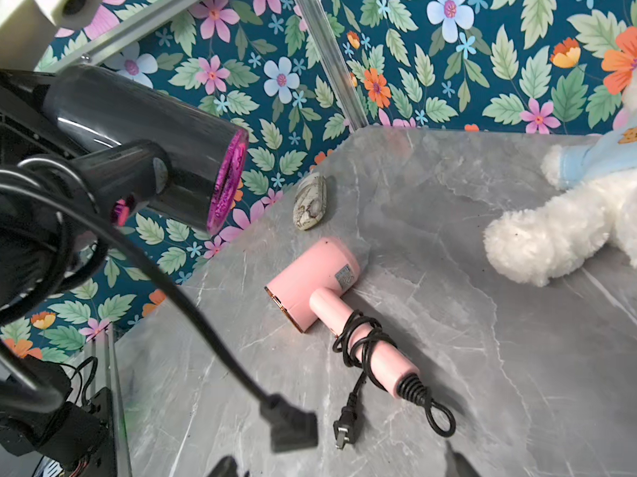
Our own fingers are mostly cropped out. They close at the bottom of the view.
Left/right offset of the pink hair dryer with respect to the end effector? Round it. left by 3 centimeters
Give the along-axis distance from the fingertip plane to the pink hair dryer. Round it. approx. 33 centimeters
